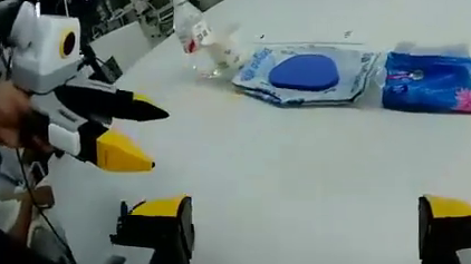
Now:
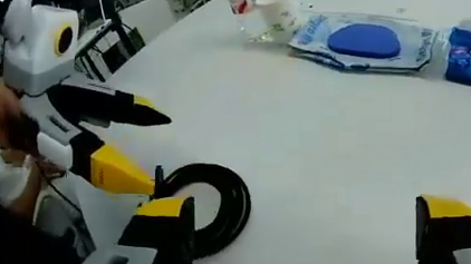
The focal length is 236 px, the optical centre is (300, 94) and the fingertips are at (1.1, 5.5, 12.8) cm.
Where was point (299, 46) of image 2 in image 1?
[241, 83]
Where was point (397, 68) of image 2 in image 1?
[331, 100]
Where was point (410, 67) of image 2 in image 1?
[343, 99]
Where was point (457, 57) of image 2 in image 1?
[393, 83]
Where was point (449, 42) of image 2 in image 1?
[384, 69]
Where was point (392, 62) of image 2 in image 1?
[326, 95]
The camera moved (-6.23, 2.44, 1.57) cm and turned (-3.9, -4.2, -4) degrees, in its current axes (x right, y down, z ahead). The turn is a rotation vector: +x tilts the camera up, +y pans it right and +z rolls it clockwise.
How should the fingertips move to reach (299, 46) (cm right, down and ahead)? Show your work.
Same point in image 1: (241, 83)
Lens distortion: small
With the camera's turn undone = (241, 83) rotated by (3.9, 4.2, 4) degrees = (260, 64)
Disparity in x = 260 - 299 = -39 px
Pixels from centre = 260 - 300 = -40 px
Depth = (focal length * move right - pixels from centre * move ahead) / disparity = (236 * (-6.23) - (-40) * 1.57) / (-39) = (-1470.28 - (-62.8)) / (-39) = -1407.48 / (-39) = 36.1 cm
Right of the camera: about -0.1 cm
Down from the camera: about -7.6 cm
Offset = (right, down, depth) - fingertips = (-0.1, -7.6, 36.1) - (1.1, 5.5, 12.8) = (-1.2, -13.1, 23.3) cm
Between the fingers? no
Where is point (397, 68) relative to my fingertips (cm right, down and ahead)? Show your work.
Same point in image 1: (331, 100)
Lens distortion: too large to triangulate
Estimated depth: about 28.9 cm
Right of the camera: about 12.7 cm
Down from the camera: about -3.4 cm
Offset = (right, down, depth) - fingertips = (12.7, -3.4, 28.9) - (1.1, 5.5, 12.8) = (11.6, -8.9, 16.1) cm
Between the fingers? no
